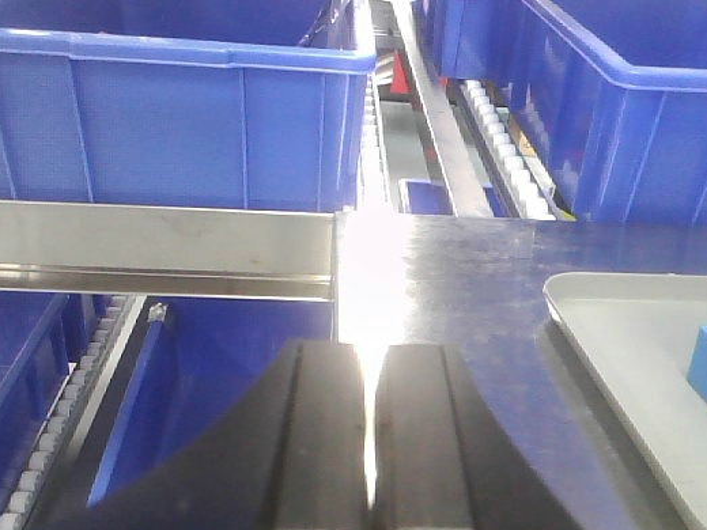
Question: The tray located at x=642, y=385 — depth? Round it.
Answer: 0.38 m.

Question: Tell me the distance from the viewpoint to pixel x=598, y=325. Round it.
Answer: 0.43 m.

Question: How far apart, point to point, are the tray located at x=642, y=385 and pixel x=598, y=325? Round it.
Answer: 0.06 m.

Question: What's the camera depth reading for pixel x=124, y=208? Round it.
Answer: 0.59 m.

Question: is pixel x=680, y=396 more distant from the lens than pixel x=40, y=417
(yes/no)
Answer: No.

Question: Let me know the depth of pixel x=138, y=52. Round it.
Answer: 0.50 m.

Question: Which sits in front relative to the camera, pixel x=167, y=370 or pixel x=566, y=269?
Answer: Pixel x=566, y=269.

